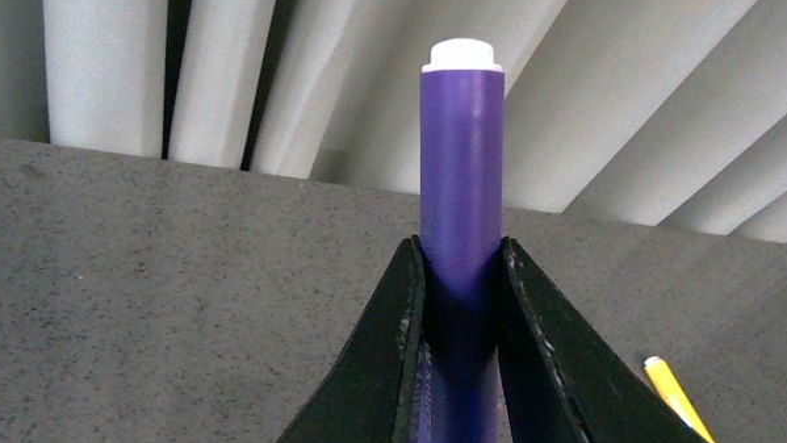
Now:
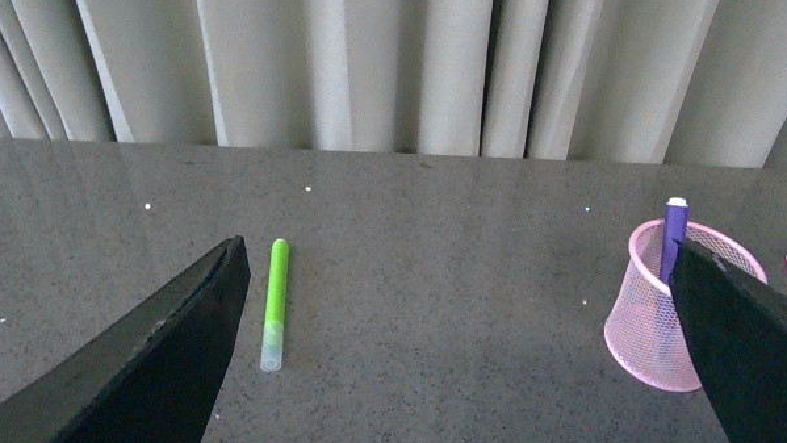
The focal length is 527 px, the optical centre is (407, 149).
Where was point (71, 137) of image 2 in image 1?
out of view
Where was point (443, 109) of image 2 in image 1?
[78, 71]
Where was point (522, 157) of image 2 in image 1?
[237, 167]
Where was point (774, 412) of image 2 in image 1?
on the gripper
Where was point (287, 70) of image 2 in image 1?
out of view
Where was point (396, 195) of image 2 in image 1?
out of view
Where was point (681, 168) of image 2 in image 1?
hidden
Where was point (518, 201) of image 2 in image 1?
[192, 268]
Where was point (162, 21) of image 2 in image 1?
out of view
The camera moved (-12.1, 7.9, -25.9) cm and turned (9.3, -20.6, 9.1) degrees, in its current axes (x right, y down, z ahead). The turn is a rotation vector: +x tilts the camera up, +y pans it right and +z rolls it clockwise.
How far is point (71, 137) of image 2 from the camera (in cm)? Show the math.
Match in image 1: out of view, so can't triangulate
Depth ≈ 65.6 cm
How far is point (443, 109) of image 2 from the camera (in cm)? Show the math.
Match in image 1: (78, 71)
Lens distortion: small
Corrected for the turn = (78, 71) rotated by (-9.3, 20.6, -9.1) degrees = (301, 194)
Parallax in x = 301 - 443 = -142 px
Pixels from centre = 301 - 407 = -106 px
Depth = (focal length · move right - pixels from centre · move ahead) / parallax = (527 · (-12.1) - (-106) · (-25.9)) / (-142) = (-6376.7 - 2745.4) / (-142) = -9122.1 / (-142) = 64.2 cm
